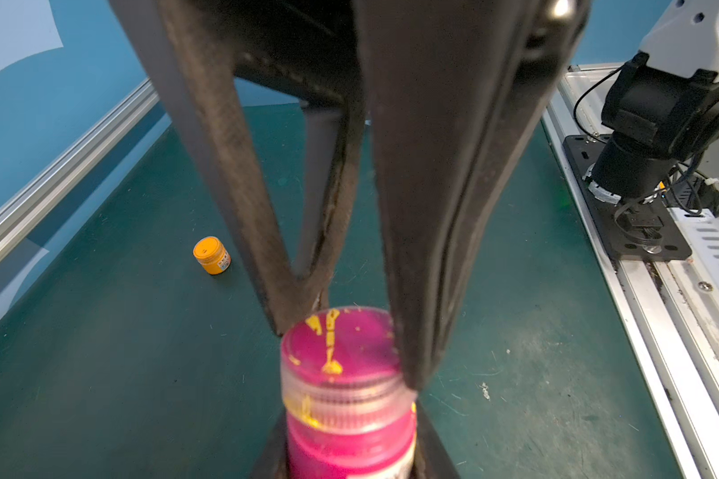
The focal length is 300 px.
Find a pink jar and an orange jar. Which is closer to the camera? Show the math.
Pink jar: pixel (343, 439), depth ~ 6.4 cm
Orange jar: pixel (211, 255), depth ~ 35.3 cm
Compare the depths: 6.4 < 35.3
Closer to the camera: pink jar
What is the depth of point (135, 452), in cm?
26.7
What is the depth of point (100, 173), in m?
0.493
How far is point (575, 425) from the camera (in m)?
0.240
